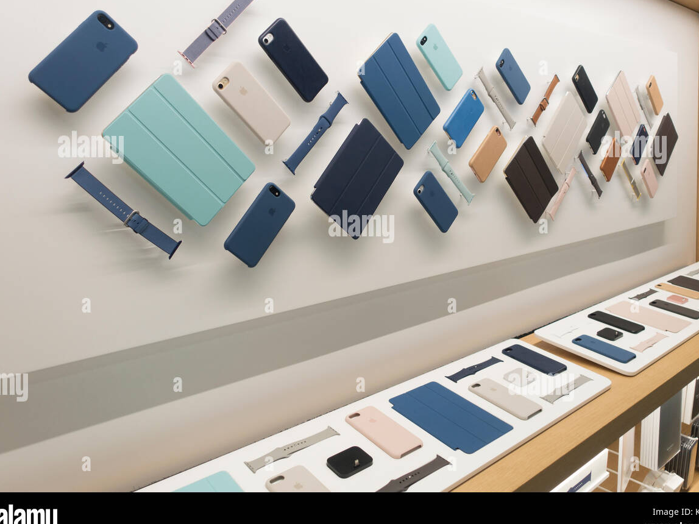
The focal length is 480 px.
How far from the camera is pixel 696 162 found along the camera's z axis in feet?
7.52

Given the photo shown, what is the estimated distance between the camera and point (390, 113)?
111cm

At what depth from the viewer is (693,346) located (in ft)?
4.64

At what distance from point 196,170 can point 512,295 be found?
1.08 m

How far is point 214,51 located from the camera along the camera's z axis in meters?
0.91

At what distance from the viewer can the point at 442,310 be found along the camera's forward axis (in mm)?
1371

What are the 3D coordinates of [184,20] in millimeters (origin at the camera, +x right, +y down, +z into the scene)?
(-295, -433, 871)

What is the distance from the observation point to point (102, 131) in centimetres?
80

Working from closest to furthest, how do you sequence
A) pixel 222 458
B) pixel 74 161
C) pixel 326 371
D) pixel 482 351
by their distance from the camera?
pixel 74 161
pixel 222 458
pixel 326 371
pixel 482 351

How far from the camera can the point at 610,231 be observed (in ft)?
5.82

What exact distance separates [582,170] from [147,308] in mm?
1446

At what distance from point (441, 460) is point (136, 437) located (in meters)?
0.59

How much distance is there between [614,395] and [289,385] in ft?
2.62

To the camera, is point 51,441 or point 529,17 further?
point 529,17

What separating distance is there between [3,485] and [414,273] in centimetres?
92

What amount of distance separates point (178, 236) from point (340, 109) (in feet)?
1.45

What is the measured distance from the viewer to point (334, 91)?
106 centimetres

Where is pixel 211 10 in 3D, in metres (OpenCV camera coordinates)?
(-0.25, -0.47, 0.89)

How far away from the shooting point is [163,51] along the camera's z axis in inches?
33.8

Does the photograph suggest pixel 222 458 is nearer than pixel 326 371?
Yes

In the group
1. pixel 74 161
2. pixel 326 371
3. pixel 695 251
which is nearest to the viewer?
pixel 74 161
